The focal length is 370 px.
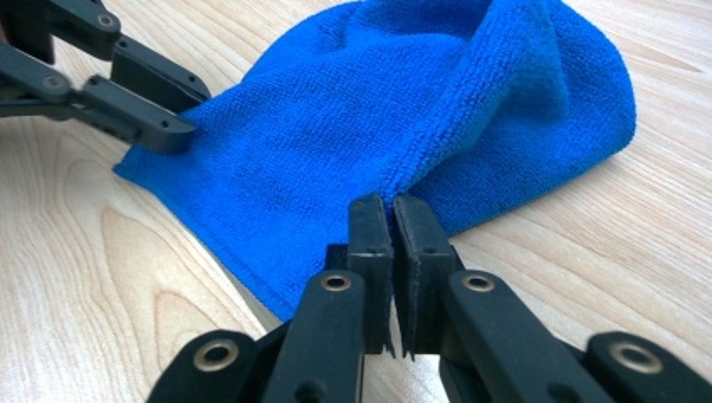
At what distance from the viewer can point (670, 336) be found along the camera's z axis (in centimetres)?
11.8

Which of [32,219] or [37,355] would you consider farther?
[32,219]

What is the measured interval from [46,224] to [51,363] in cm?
6.8

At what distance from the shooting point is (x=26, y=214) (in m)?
0.166

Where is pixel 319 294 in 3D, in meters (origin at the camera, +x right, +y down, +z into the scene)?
(-0.006, 0.017, 0.066)

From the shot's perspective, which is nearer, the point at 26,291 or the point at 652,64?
the point at 26,291

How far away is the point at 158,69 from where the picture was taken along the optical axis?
0.531ft

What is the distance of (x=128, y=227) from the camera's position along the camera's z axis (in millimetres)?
158

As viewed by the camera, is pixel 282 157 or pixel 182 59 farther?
pixel 182 59

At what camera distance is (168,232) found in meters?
0.155

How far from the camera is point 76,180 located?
6.97 inches

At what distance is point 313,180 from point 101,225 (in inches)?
3.90

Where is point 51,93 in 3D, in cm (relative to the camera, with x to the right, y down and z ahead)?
(-10.4, -3.7, 12.4)

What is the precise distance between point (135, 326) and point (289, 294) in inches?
2.56

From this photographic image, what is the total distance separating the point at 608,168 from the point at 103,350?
0.704 ft

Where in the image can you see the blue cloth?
(420, 108)

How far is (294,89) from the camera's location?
0.148m

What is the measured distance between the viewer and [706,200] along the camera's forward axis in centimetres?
14.9
